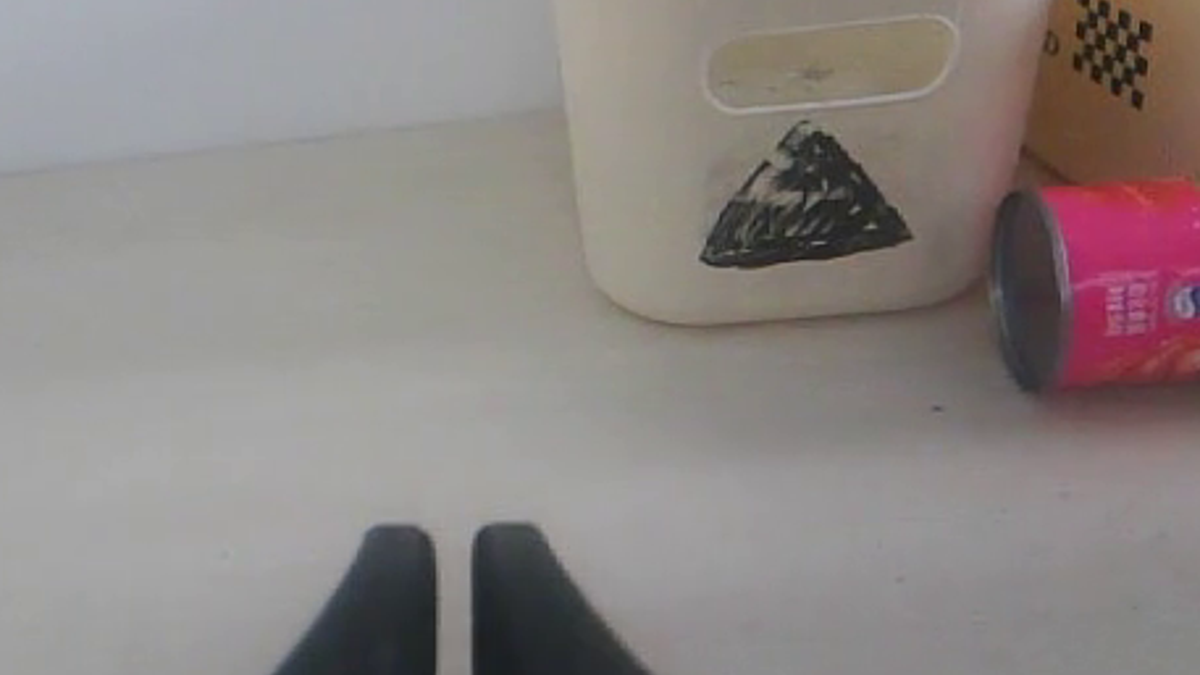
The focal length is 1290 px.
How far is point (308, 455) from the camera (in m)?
0.44
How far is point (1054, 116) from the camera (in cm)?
52.1
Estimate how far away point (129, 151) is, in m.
0.67
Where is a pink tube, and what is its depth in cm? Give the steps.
Pixel: (1161, 279)
Endpoints: (1143, 182), (1157, 381)
Apparent size = √((1157 - 1143)² + (381 - 182)²) = 199 px
True size ≈ 5.9 cm
Depth = focal length · true size / apparent size = 1290 · 5.9 / 199 = 38.2 cm
